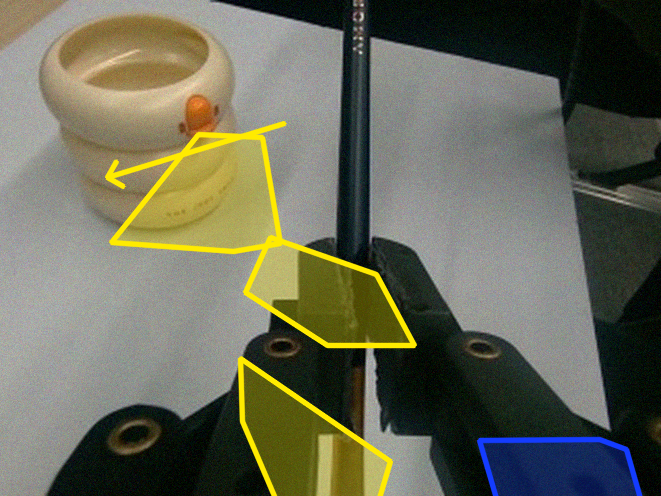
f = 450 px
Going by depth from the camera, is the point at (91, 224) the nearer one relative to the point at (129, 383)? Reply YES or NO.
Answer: NO
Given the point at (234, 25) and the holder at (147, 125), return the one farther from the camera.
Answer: the point at (234, 25)
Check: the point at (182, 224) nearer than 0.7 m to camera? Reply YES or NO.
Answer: YES
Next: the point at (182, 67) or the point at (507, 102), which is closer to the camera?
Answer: the point at (182, 67)
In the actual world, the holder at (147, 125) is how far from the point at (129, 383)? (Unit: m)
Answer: 0.133 m
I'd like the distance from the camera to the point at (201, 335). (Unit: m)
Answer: 0.251 m
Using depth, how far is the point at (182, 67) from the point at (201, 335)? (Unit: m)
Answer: 0.165 m
